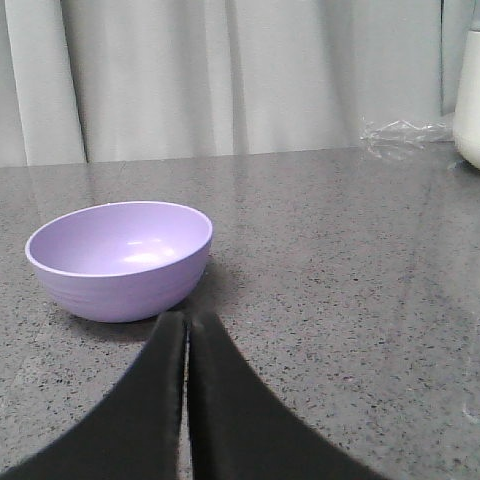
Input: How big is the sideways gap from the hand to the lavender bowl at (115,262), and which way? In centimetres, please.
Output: Left by 5.6 cm.
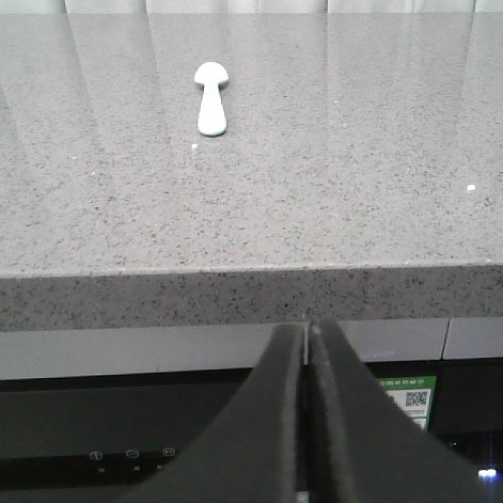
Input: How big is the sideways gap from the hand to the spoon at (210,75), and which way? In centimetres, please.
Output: Left by 7.9 cm.
